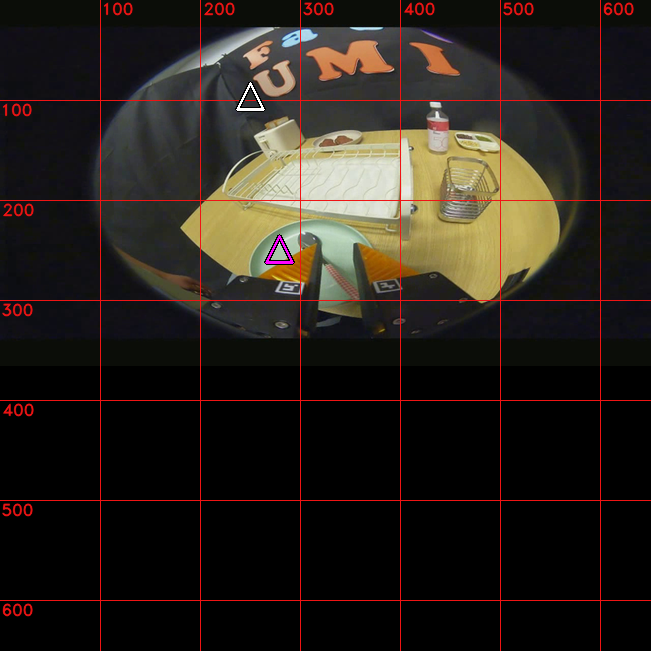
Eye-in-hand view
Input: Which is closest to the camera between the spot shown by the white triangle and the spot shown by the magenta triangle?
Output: the spot shown by the magenta triangle
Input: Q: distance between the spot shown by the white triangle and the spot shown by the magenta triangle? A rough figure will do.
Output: 992 millimeters
